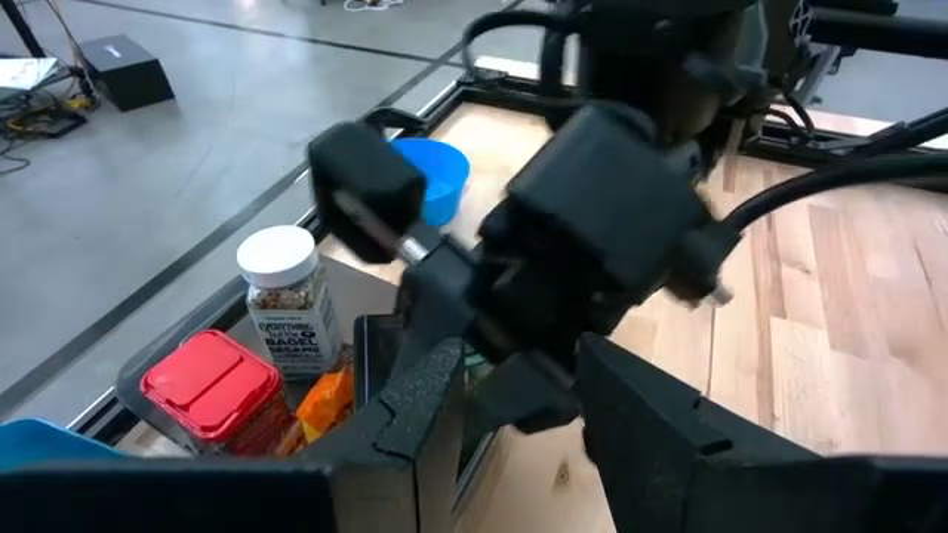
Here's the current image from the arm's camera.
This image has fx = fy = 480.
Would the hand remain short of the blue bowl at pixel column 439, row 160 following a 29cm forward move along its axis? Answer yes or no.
yes
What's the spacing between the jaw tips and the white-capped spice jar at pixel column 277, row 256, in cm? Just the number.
21.7
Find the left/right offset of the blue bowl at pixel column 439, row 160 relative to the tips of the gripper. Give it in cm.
left: 5.3
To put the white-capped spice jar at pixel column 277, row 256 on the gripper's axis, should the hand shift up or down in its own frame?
down
